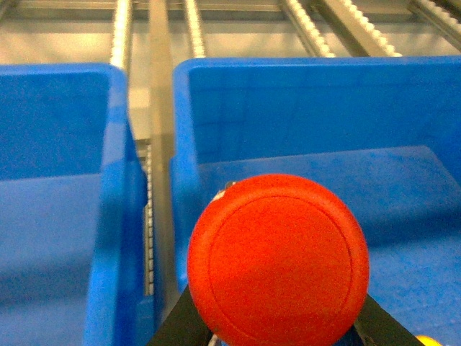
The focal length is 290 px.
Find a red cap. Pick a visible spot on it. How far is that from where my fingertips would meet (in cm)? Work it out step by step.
Where the fingertips would meet: at (263, 247), depth ~ 10.0 cm
Red cap: at (278, 259), depth ~ 6.3 cm
Forward = object depth - fingertip depth = 6.3 - 10.0 = -3.7 cm
Right of the fingertips ~ 0.0 cm
Down from the fingertips ~ -0.6 cm
Distance = sqrt(forward**2 + right**2 + down**2) = sqrt((-3.7)**2 + 0.0**2 + (-0.6)**2) = 3.7 cm
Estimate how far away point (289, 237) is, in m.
0.06
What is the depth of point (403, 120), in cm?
41.6
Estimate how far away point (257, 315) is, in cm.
6.4
